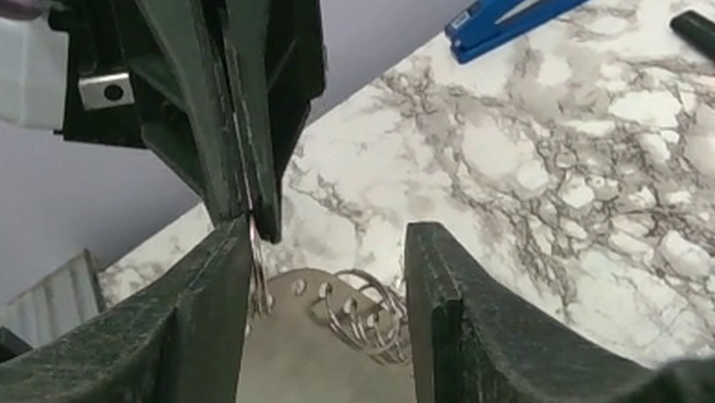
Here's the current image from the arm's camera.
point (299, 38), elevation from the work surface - 29.2 centimetres.
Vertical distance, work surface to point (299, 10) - 29.9 centimetres.
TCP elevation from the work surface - 29.3 centimetres.
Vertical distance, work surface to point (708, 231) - 0.0 centimetres.
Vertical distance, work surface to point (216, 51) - 31.7 centimetres.
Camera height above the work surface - 38.8 centimetres.
